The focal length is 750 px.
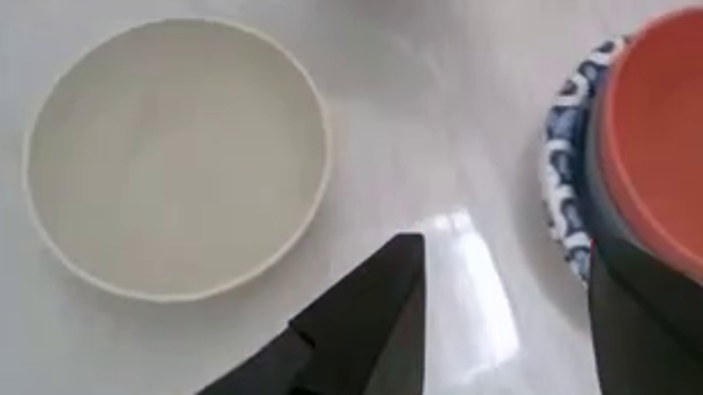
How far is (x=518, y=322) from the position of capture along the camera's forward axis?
0.425m

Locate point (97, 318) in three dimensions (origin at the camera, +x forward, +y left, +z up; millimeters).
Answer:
(431, 137, -65)

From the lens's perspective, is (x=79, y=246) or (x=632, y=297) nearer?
(x=632, y=297)

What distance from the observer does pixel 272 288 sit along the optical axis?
434 millimetres

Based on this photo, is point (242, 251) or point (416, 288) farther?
point (242, 251)

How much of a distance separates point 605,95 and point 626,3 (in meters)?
0.165

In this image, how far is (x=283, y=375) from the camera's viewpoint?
2.66 inches

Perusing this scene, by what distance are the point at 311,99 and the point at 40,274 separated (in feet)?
0.593

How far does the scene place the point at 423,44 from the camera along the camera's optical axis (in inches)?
18.85

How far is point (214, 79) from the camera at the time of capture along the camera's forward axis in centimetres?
45.5

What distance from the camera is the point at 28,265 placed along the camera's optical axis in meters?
0.440

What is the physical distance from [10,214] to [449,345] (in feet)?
0.857

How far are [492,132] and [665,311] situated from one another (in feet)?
1.282

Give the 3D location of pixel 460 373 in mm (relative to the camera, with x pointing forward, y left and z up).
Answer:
(417, -62, -97)

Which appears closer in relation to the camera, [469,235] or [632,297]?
[632,297]

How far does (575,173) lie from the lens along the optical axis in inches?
15.76

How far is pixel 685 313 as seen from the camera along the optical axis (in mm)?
76

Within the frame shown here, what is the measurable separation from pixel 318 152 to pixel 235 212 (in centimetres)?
7.3

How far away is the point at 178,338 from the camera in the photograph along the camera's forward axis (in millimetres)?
427

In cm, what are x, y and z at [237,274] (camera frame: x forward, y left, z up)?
(40.4, 5.8, -4.0)

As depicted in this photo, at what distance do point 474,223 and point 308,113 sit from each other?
0.389ft
